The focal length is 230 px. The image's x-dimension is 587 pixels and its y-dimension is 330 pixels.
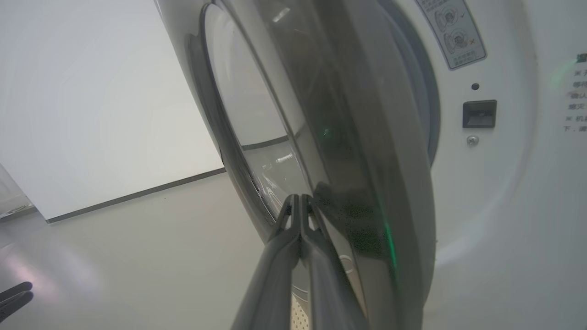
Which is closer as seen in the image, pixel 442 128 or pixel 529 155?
pixel 529 155

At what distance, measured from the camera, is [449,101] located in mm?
191

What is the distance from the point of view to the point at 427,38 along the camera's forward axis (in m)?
0.18

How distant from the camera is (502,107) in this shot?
166 mm

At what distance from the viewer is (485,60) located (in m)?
0.16

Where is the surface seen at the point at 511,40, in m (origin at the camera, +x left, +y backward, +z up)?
(-0.150, -0.143, 0.097)

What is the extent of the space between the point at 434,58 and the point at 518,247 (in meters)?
0.18

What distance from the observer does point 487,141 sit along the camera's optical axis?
7.22 inches

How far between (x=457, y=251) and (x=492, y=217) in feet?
0.19

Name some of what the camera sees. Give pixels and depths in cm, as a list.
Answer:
- washing machine (504, 184): 18.6 cm
- latch socket (479, 113): 17.9 cm

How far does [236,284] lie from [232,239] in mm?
239

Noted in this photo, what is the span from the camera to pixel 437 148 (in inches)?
8.55

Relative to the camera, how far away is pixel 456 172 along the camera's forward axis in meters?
0.21

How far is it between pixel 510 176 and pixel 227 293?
0.75 m

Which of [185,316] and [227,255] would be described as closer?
[185,316]

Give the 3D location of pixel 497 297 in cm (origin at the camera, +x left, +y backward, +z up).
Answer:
(-21.7, -22.5, -12.1)

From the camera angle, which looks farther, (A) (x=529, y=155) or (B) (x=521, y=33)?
(A) (x=529, y=155)

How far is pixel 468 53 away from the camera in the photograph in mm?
165
